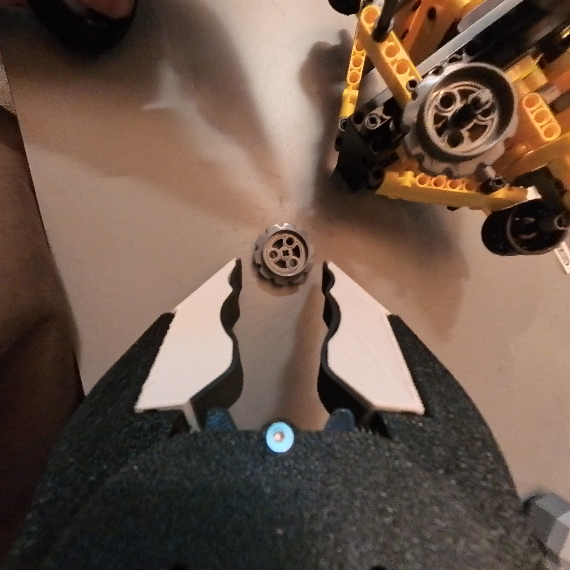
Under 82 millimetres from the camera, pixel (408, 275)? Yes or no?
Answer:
No
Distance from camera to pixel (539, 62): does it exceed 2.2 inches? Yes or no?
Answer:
Yes
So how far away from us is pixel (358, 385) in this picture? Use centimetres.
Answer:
Approx. 6.7 centimetres
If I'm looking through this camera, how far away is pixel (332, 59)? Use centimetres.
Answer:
Approx. 17.2 centimetres
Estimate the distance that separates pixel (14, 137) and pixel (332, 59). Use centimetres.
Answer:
Approx. 20.9 centimetres
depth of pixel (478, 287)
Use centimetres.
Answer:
Approx. 19.2 centimetres
